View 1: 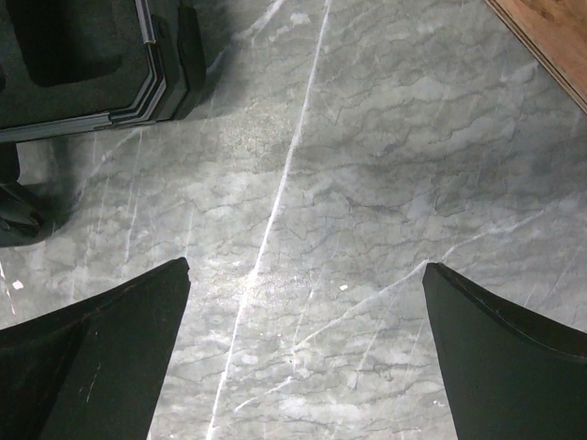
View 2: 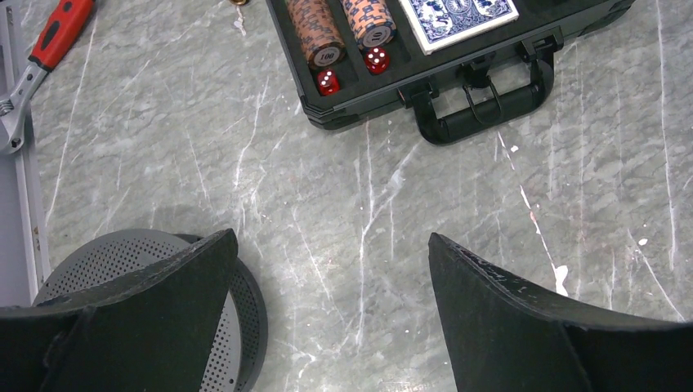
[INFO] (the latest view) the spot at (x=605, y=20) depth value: 34.8 centimetres.
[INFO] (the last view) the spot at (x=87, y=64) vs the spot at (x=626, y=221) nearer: The spot at (x=626, y=221).
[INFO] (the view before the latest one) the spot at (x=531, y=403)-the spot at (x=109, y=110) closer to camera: The spot at (x=531, y=403).
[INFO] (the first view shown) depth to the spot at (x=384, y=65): 18.8 centimetres.
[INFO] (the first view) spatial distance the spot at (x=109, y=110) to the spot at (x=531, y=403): 16.7 centimetres.
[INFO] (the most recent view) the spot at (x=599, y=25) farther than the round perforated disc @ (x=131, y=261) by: 5.0 centimetres.
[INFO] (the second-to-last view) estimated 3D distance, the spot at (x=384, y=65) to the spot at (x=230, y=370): 19.2 centimetres.
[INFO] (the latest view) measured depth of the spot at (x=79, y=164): 40.5 centimetres.
